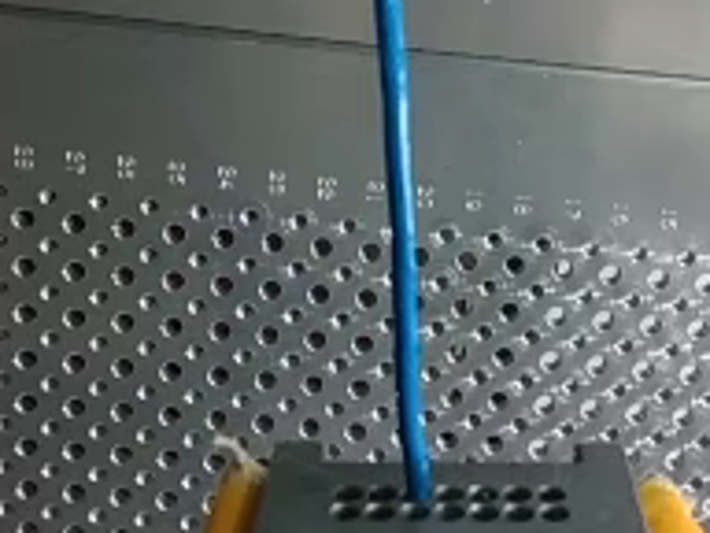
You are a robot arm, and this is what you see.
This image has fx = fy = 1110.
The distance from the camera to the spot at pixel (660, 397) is 46.7 centimetres.
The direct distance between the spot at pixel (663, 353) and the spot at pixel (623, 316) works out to 2.4 centimetres.
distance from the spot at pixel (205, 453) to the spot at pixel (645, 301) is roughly 19.9 centimetres
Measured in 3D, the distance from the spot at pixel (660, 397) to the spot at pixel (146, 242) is 22.5 centimetres.
